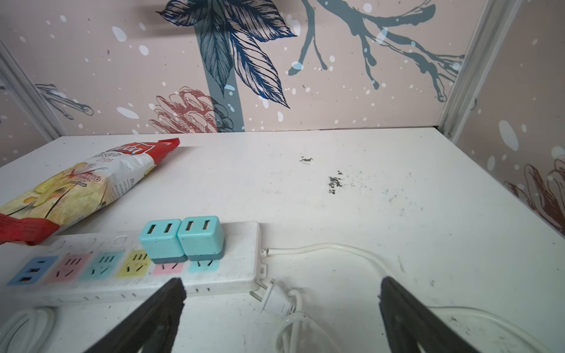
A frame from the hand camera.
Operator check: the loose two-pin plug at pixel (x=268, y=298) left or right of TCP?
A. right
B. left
B
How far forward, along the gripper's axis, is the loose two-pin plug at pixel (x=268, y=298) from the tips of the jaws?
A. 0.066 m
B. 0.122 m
A
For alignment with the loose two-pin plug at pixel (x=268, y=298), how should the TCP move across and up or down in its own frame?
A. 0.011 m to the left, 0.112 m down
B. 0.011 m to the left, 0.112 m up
A
